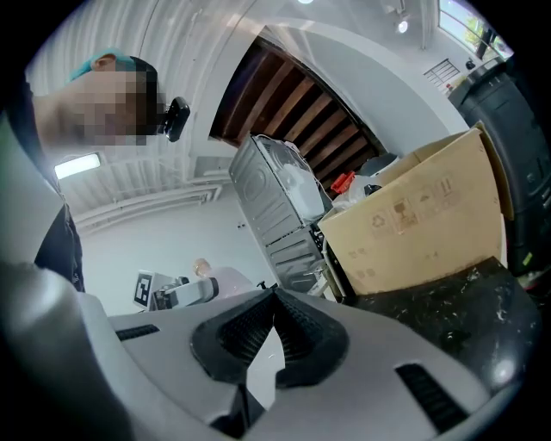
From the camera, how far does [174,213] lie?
1.960m

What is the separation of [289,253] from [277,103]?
1614mm

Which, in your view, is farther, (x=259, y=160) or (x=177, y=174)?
(x=177, y=174)

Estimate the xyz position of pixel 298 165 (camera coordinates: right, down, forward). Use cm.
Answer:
(17.8, -46.6, 101.5)

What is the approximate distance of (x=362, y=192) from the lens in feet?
1.538

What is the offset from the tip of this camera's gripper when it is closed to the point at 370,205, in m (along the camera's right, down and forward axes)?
(0.232, -0.093, 0.164)

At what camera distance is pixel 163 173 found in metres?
1.571

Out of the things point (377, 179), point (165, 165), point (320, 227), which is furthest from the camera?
point (165, 165)

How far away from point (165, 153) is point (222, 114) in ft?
3.070

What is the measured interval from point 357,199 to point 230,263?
2216 mm

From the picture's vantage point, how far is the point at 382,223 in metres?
0.263

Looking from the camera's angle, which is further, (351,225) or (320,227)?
(320,227)

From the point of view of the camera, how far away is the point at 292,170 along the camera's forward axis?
34.88 inches

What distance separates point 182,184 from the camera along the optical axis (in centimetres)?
204.1

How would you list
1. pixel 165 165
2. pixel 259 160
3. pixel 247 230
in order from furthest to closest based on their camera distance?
pixel 247 230 → pixel 165 165 → pixel 259 160

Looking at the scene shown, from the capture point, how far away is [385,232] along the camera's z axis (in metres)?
0.264

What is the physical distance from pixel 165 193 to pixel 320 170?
8.201 ft

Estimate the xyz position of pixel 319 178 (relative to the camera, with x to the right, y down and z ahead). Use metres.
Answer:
(0.728, -0.735, 2.074)

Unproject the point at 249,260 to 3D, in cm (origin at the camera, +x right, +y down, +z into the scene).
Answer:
(-52.5, 73.3, 239.9)

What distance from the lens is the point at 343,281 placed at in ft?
1.423

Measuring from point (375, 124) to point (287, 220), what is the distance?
5.053ft

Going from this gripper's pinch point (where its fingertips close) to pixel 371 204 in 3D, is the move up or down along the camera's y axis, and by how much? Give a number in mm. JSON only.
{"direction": "up", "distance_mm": 95}

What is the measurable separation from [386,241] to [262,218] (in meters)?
0.843

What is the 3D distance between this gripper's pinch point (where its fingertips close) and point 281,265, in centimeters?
93.5

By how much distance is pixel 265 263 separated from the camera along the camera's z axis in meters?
2.564

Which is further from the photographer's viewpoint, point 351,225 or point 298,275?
point 298,275

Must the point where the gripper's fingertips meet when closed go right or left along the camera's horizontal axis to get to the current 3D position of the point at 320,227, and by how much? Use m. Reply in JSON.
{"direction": "right", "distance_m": 0.145}
